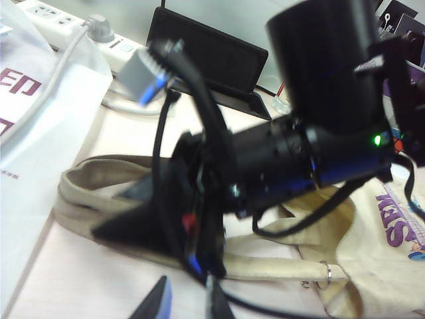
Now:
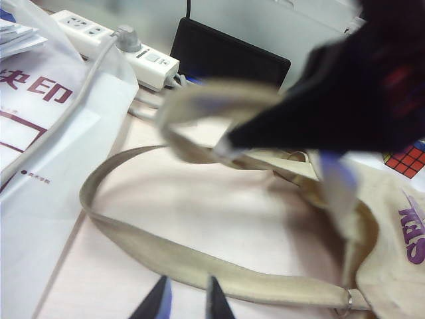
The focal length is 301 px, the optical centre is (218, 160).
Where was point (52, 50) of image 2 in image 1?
[19, 41]
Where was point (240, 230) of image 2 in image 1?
hidden
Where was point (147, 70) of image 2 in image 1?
[121, 60]
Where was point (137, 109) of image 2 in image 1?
[111, 101]
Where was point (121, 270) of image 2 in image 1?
[96, 265]
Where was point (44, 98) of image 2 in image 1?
[10, 91]
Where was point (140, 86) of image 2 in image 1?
[114, 77]
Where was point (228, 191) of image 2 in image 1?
hidden
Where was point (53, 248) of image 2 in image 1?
[24, 245]
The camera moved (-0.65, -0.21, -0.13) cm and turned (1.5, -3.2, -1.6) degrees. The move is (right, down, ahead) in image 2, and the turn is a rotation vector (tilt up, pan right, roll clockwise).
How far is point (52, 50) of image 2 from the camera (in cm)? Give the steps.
In image 1: (19, 41)
Lens distortion: small
With the camera's turn undone = (19, 41) rotated by (-1.5, 3.2, 1.6) degrees = (47, 49)
Disparity in x = 47 - 52 = -5 px, too small to triangulate
Estimated depth ≈ 36.5 cm
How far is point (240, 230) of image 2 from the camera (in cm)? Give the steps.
In image 1: hidden, so can't triangulate
Estimated depth ≈ 30.8 cm
